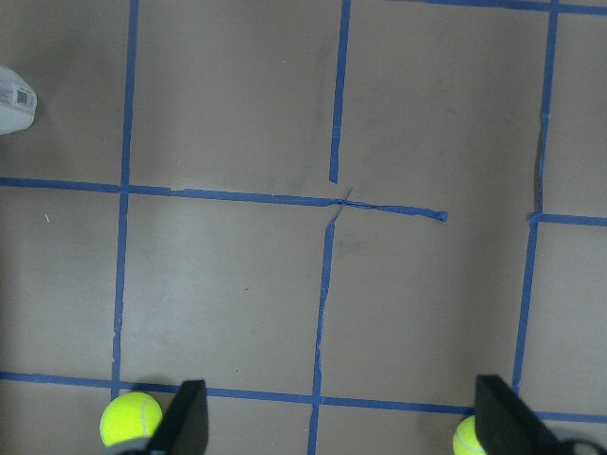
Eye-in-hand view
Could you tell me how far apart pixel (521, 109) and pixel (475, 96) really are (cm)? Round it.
About 5 centimeters.
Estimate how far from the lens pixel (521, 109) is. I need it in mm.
About 502 millimeters.
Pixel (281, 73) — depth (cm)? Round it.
About 50 centimeters.
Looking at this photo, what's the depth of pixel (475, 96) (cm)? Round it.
About 50 centimeters.
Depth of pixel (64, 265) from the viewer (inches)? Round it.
About 20 inches.
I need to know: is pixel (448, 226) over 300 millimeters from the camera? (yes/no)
Yes.
